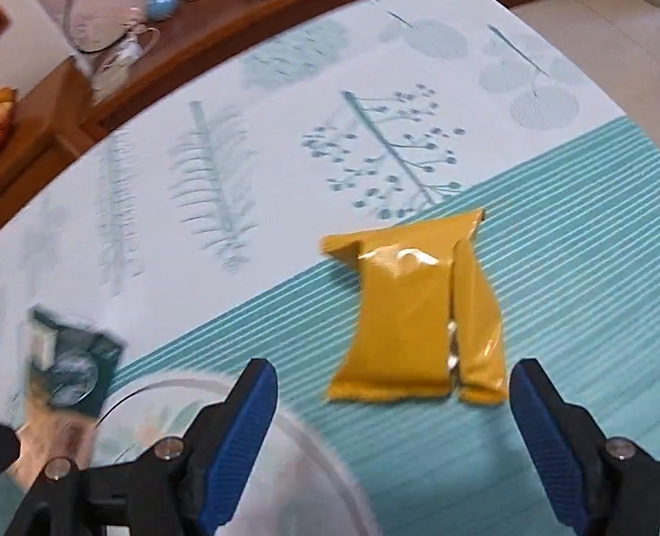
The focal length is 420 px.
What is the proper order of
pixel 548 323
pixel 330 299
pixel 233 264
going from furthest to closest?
1. pixel 233 264
2. pixel 330 299
3. pixel 548 323

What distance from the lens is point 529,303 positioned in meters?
0.165

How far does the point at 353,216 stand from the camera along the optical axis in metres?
0.209

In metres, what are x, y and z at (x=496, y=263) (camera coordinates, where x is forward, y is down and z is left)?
(0.177, -0.002, -0.075)

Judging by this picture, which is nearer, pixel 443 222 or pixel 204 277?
pixel 443 222

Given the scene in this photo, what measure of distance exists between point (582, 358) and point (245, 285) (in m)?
0.165

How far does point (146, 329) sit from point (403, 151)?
177mm

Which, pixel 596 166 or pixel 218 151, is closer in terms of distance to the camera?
pixel 596 166

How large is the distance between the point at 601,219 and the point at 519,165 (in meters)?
0.051

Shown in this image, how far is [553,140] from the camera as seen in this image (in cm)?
19.2

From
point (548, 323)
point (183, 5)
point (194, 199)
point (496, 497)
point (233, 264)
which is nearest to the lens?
point (496, 497)

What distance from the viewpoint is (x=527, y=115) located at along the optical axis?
203 millimetres

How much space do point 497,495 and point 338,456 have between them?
0.225 ft

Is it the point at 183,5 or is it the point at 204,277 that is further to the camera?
the point at 183,5

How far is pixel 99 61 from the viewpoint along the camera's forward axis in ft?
3.631

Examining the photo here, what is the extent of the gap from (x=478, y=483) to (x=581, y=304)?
8.9 centimetres

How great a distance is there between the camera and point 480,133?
20.7cm

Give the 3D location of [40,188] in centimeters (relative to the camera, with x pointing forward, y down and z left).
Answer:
(92.7, -20.6, 81.0)

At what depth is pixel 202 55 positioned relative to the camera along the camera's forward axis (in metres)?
0.955

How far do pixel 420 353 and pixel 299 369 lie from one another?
0.209ft

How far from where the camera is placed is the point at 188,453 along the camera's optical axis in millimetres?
81

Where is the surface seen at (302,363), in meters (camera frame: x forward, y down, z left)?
(0.187, 0.044, 0.013)

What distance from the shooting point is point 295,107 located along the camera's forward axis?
25.6cm
